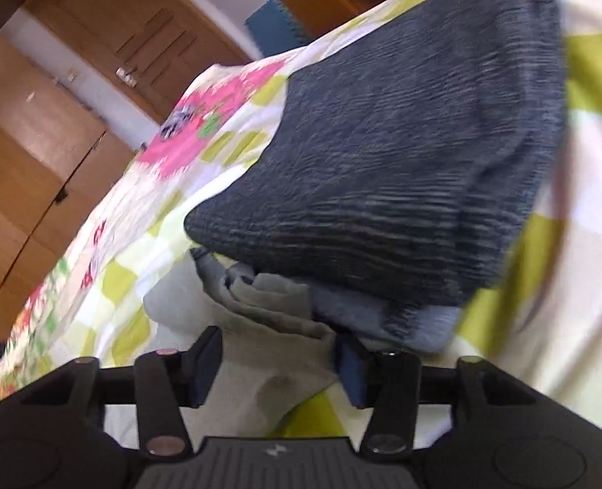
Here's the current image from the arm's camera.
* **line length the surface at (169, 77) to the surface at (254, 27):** 0.77 metres
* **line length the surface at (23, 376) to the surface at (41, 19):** 2.78 metres
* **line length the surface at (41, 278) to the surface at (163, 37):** 2.00 metres
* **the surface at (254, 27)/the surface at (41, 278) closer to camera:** the surface at (41, 278)
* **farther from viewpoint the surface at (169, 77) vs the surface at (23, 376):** the surface at (169, 77)
